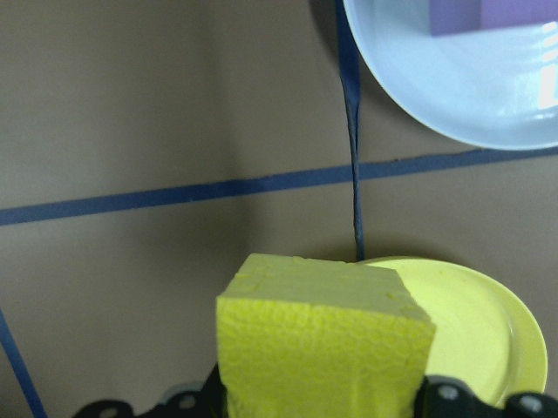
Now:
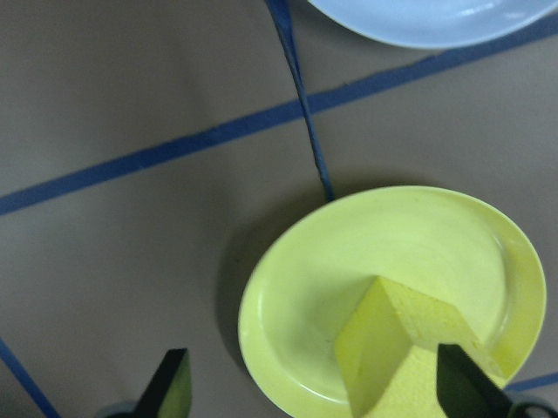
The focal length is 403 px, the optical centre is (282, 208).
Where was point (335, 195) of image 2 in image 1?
[365, 255]
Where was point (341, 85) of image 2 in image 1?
[392, 160]
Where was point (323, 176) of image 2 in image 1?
[357, 236]
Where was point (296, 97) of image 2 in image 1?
[349, 163]
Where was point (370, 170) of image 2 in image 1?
[403, 238]
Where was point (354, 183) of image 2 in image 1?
[386, 247]
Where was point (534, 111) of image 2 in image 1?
out of view
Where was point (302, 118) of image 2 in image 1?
[351, 182]
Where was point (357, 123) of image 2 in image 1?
[399, 195]
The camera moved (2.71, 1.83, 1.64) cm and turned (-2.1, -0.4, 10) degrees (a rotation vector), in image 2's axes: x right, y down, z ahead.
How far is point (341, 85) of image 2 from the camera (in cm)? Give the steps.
Same point in image 1: (392, 160)
Lens distortion: small
Without the rotation = (392, 160) rotated by (2.1, 0.4, -10) degrees = (384, 126)
Disparity in x = 384 - 341 = 43 px
Pixels from centre = 384 - 282 = 102 px
Depth = (focal length · move right - pixels from centre · move ahead) / disparity = (403 · 2.71 - 102 · 1.64) / 43 = (1092.13 - 167.28) / 43 = 924.85 / 43 = 21.5 cm
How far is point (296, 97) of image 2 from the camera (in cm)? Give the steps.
Same point in image 1: (349, 163)
Lens distortion: small
Without the rotation = (349, 163) rotated by (2.1, 0.4, -10) degrees = (342, 137)
Disparity in x = 342 - 296 = 46 px
Pixels from centre = 342 - 282 = 60 px
Depth = (focal length · move right - pixels from centre · move ahead) / disparity = (403 · 2.71 - 60 · 1.64) / 46 = (1092.13 - 98.4) / 46 = 993.73 / 46 = 21.6 cm
